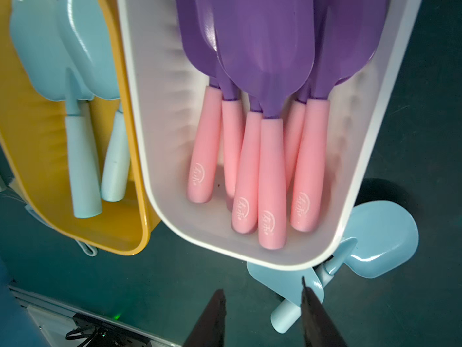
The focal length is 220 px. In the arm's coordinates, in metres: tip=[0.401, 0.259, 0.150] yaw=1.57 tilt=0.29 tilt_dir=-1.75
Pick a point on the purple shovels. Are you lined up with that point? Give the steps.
Purple shovels: pixel (267, 56)
Spot straight below the gripper: (294, 196)
Error right in the image ~ -0.023 m
Error up in the image ~ 0.097 m
Image right, in the arm's axes = (cos(yaw), sin(yaw)) = (cos(1.57), sin(1.57)) = (0.001, 1.000)
Image up, in the arm's axes = (-sin(yaw), cos(yaw)) = (-1.000, 0.001)
Move = error right * image right + error up * image up = -0.023 * (0.001, 1.000) + 0.097 * (-1.000, 0.001) = (-0.097, -0.023) m
Goal = tip + move = (0.401, 0.259) + (-0.097, -0.023) = (0.304, 0.236) m
Distance to move = sqrt((-0.097)**2 + (-0.023)**2) = 0.100 m
Lined up (within 0.02 m)? 0.100 >= 0.02, so no
